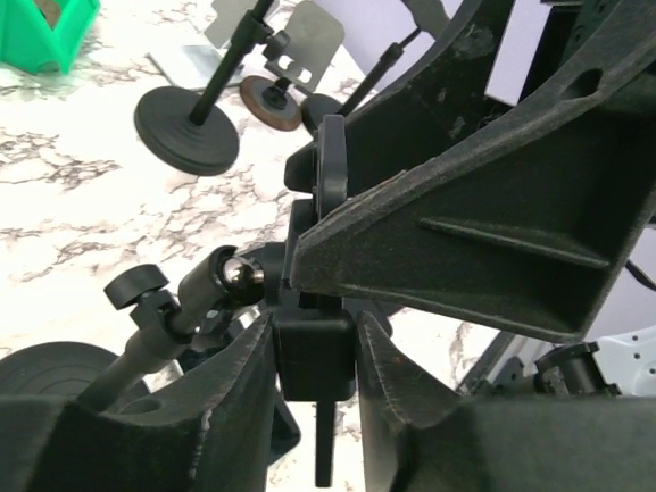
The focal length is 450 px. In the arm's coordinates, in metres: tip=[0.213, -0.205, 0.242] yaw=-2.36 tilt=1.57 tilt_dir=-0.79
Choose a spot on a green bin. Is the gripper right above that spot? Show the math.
Green bin: pixel (11, 33)
Spot straight below the gripper: (317, 322)
Gap right in the image ≈ -0.196 m
Gap up in the image ≈ 0.300 m
Image right, in the arm's axes = (cos(yaw), sin(yaw)) = (cos(-2.36), sin(-2.36)) = (-0.710, -0.704)
Image up, in the arm's axes = (-sin(yaw), cos(yaw)) = (0.704, -0.710)
Move = gap right * image right + gap up * image up = -0.196 * (-0.710, -0.704) + 0.300 * (0.704, -0.710) = (0.350, -0.075) m
Target = tip + move = (0.213, -0.205) + (0.350, -0.075) = (0.563, -0.280) m
Distance to move = sqrt(0.350^2 + (-0.075)^2) = 0.358 m
Lined up (within 0.02 m)? 0.358 >= 0.02, so no
